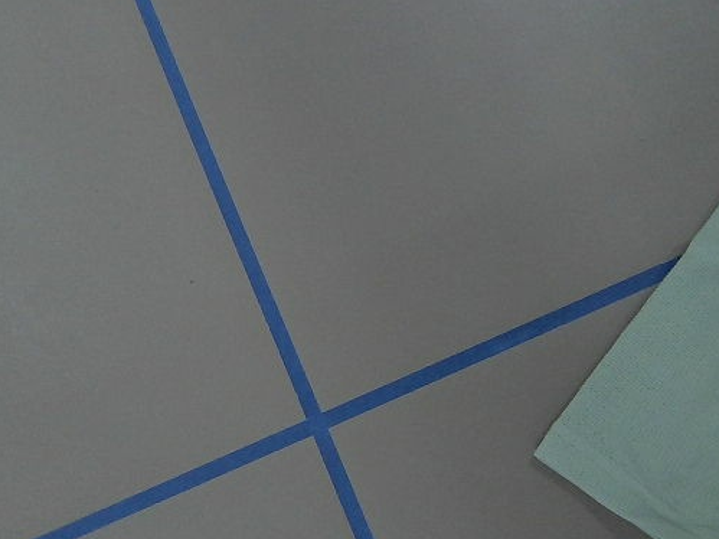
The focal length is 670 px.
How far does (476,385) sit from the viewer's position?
406mm

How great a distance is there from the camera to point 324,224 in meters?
0.427

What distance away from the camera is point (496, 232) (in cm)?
42.1

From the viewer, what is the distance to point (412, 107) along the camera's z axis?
17.21 inches

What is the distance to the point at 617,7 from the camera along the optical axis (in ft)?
1.450

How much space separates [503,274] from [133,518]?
0.270 meters

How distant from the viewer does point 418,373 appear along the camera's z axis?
1.340ft

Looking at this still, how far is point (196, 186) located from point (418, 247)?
149mm

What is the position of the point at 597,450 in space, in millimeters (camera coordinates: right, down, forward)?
(139, 106, 396)

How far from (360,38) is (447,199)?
0.409ft

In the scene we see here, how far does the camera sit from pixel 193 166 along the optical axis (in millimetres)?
437

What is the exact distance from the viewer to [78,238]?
43.3 cm

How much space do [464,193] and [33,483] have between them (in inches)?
12.70

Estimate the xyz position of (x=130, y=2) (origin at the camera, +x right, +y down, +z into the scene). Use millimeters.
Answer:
(-158, -185, 458)

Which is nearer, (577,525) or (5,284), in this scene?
(577,525)

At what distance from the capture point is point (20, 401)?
41.7cm

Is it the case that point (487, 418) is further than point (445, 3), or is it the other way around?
point (445, 3)

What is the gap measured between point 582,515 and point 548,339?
103 mm

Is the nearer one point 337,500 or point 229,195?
point 337,500

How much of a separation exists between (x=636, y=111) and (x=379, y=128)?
16.3cm

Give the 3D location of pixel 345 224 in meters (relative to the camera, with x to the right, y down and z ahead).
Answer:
(-0.009, -0.029, 0.426)
